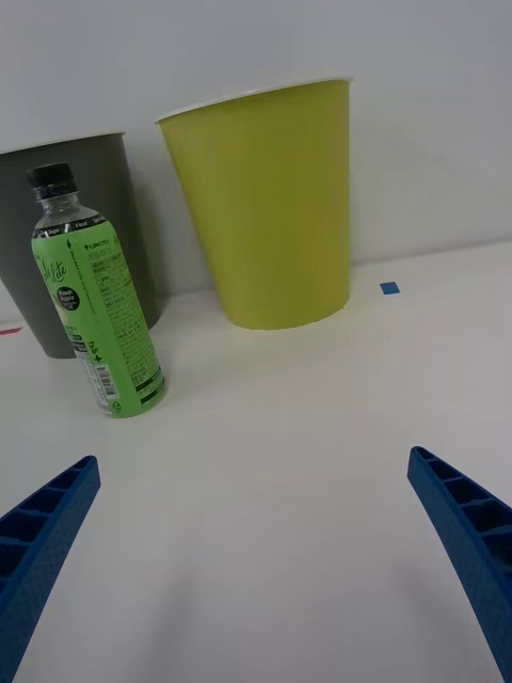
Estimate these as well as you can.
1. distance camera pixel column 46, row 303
Pixel column 46, row 303 sits about 0.469 m away.
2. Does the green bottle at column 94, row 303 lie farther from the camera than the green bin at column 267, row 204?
no
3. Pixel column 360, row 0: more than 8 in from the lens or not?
yes
